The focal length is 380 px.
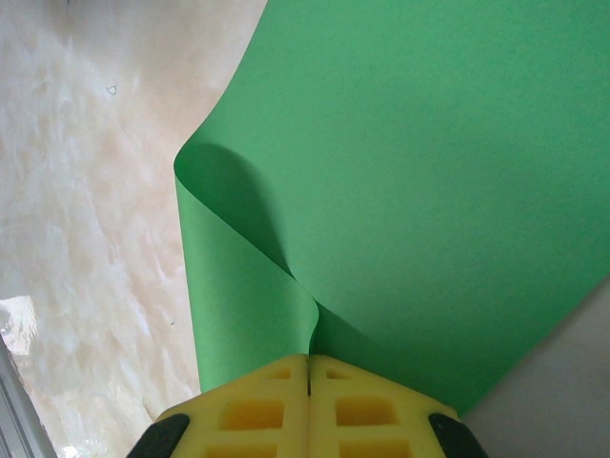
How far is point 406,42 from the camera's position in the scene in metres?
0.079

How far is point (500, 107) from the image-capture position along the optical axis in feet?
0.226

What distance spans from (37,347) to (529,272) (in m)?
0.230

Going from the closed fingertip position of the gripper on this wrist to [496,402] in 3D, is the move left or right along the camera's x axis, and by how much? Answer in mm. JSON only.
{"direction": "right", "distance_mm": 36}

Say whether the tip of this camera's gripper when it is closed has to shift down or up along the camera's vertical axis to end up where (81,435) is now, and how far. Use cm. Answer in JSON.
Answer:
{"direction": "down", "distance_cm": 5.8}

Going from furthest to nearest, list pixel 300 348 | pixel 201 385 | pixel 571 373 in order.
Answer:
1. pixel 201 385
2. pixel 300 348
3. pixel 571 373

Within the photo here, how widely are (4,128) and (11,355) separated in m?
0.133

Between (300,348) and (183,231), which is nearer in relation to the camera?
(300,348)

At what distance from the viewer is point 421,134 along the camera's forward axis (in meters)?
0.077

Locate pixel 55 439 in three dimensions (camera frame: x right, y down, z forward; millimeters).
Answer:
(-126, 104, 188)

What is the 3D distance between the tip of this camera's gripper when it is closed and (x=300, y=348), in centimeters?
0.7

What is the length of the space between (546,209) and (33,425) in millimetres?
261

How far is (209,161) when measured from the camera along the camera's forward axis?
0.110 metres

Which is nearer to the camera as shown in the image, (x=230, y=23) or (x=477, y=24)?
(x=477, y=24)

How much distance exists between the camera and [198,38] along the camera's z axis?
0.382 feet

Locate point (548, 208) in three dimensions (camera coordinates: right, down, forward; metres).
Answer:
(0.043, -0.004, 0.065)

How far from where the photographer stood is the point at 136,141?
13.8cm

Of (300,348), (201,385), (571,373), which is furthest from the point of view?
(201,385)

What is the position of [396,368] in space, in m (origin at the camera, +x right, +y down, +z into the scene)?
(0.020, 0.029, 0.081)

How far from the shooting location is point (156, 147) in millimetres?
131

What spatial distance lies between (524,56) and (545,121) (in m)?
0.013

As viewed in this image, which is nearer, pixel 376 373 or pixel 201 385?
pixel 376 373

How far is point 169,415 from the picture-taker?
2.54 inches

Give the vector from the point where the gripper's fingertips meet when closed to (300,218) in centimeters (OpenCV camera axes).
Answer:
(-0.2, -3.9, 0.1)

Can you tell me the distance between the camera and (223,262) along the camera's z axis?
4.11 inches

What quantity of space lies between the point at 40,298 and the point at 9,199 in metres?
0.066

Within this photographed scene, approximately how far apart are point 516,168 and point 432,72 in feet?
0.085
